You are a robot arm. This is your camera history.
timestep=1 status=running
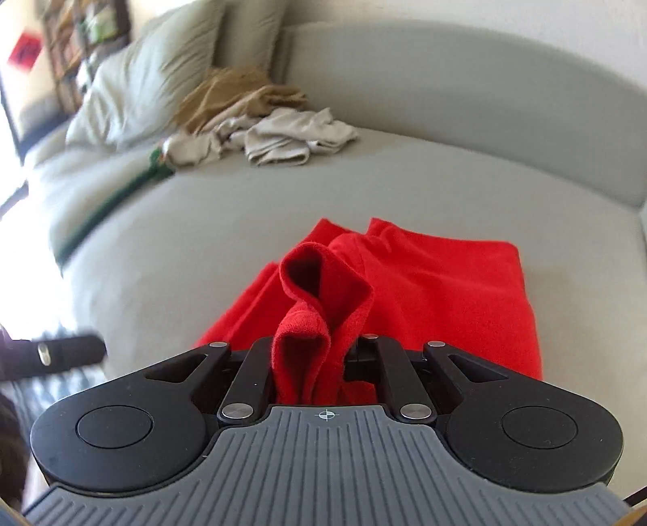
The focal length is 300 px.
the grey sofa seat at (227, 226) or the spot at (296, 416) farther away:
the grey sofa seat at (227, 226)
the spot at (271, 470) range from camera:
0.042 metres
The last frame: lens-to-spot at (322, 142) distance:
0.506 metres
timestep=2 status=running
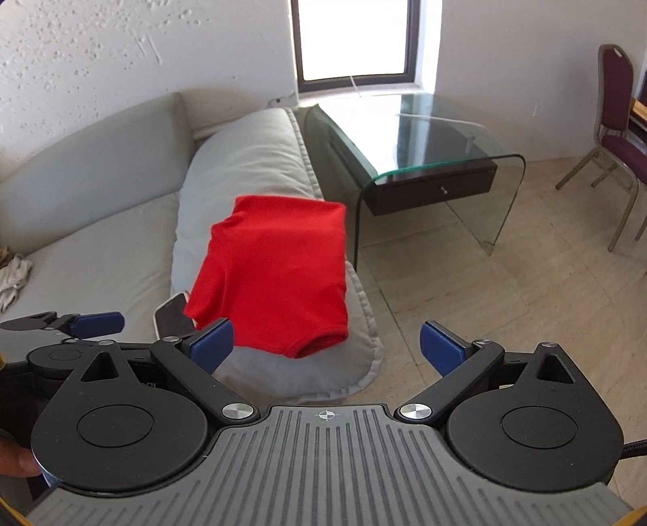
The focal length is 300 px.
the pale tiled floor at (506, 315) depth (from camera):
0.828 metres
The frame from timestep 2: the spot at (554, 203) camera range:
1.164 metres
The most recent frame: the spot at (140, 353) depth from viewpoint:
0.080 metres
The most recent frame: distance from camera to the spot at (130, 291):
0.502 metres
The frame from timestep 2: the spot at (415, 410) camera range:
0.060 metres
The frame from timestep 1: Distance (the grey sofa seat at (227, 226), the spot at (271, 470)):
0.325 metres
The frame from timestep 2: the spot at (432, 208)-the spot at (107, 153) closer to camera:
the spot at (107, 153)
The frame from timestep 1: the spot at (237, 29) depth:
0.590 metres
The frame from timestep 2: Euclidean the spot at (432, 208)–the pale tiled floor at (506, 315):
0.511 metres
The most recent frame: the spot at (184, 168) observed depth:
0.713 metres
